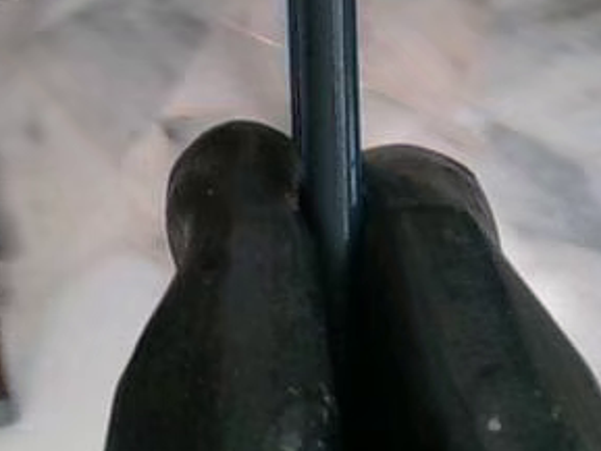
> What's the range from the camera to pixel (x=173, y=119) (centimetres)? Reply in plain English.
In this image, the depth of pixel (x=173, y=119) is roughly 92.4 centimetres.
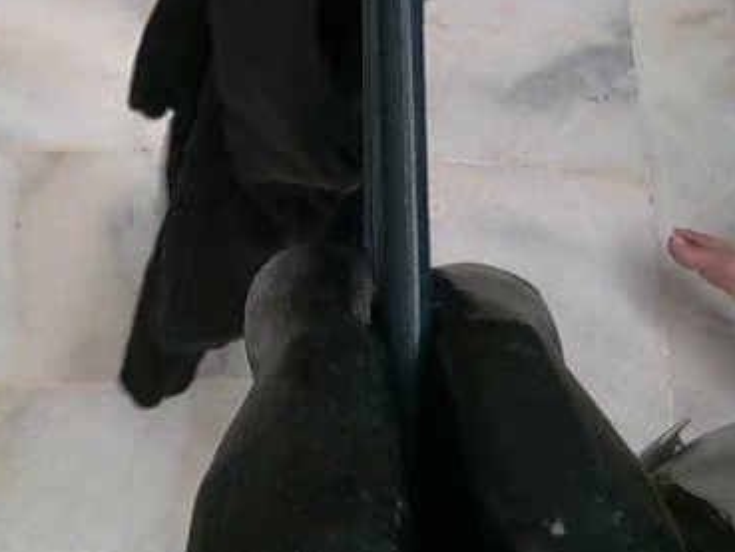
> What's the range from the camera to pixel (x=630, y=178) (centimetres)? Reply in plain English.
In this image, the depth of pixel (x=630, y=178) is roughly 94.3 centimetres.
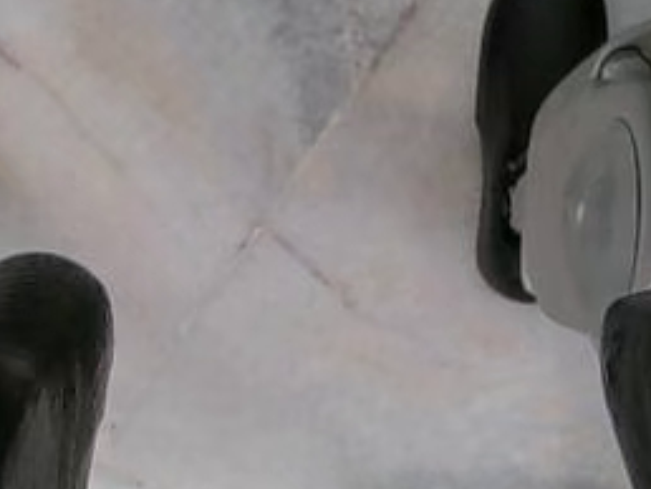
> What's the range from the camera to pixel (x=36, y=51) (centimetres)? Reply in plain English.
In this image, the depth of pixel (x=36, y=51) is roughly 60.5 centimetres.
